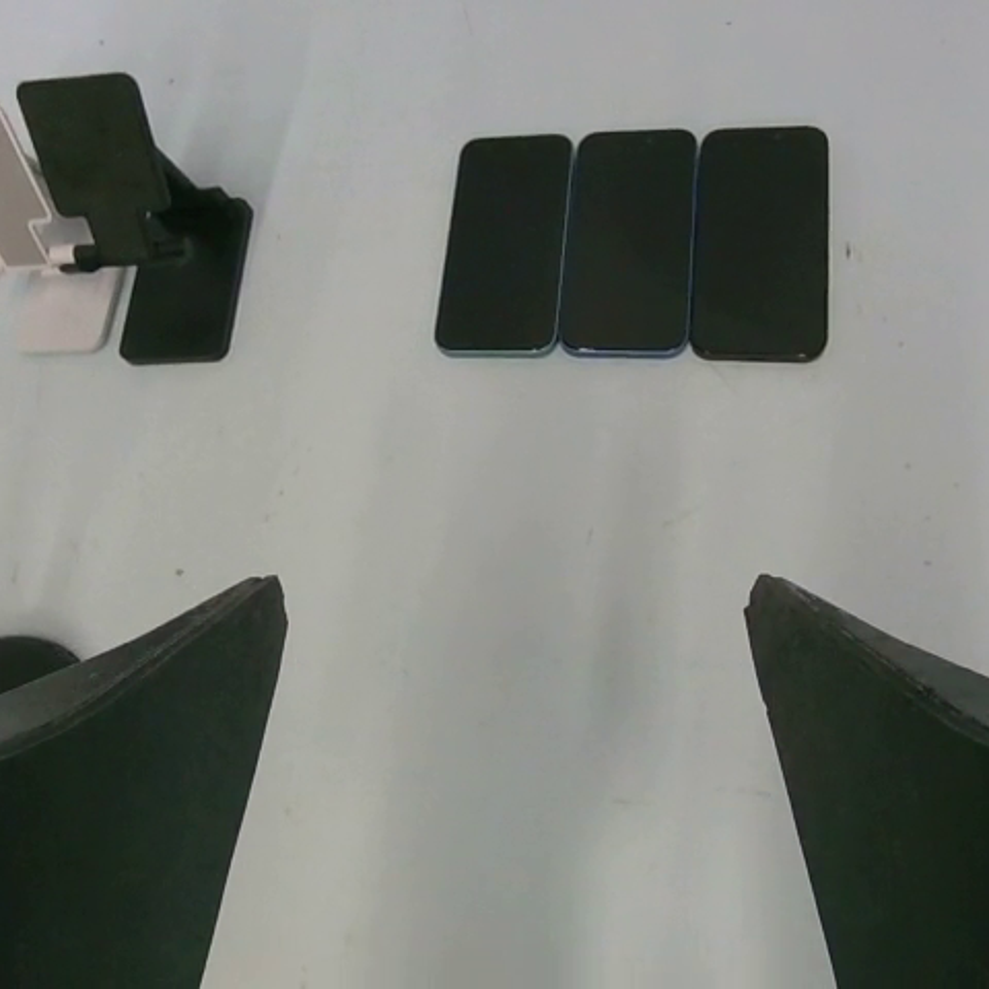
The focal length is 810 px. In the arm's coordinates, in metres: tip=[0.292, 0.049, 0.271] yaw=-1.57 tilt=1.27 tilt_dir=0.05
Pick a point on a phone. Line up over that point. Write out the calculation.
Phone: pixel (761, 221)
Where the gripper would land: (609, 729)
Error right in the picture: about 0.097 m
Error up in the picture: about 0.264 m
Picture right, in the arm's axes = (cos(yaw), sin(yaw)) = (cos(-1.57), sin(-1.57)) = (0.001, -1.000)
Picture up, in the arm's axes = (-sin(yaw), cos(yaw)) = (1.000, 0.001)
Move = error right * picture right + error up * picture up = 0.097 * (0.001, -1.000) + 0.264 * (1.000, 0.001) = (0.264, -0.097) m
Target = tip + move = (0.292, 0.049) + (0.264, -0.097) = (0.556, -0.048) m
Distance to move = sqrt(0.264^2 + (-0.097)^2) = 0.281 m
Lined up before the move (within 0.02 m)? 0.281 >= 0.02, so no
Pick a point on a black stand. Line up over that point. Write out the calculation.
Black stand: pixel (110, 153)
Where the gripper would land: (609, 729)
Error right in the picture: about -0.236 m
Error up in the picture: about 0.281 m
Picture right, in the arm's axes = (cos(yaw), sin(yaw)) = (cos(-1.57), sin(-1.57)) = (0.001, -1.000)
Picture up, in the arm's axes = (-sin(yaw), cos(yaw)) = (1.000, 0.001)
Move = error right * picture right + error up * picture up = -0.236 * (0.001, -1.000) + 0.281 * (1.000, 0.001) = (0.281, 0.236) m
Target = tip + move = (0.292, 0.049) + (0.281, 0.236) = (0.573, 0.285) m
Distance to move = sqrt(0.281^2 + 0.236^2) = 0.367 m
Lined up before the move (within 0.02 m)? 0.367 >= 0.02, so no
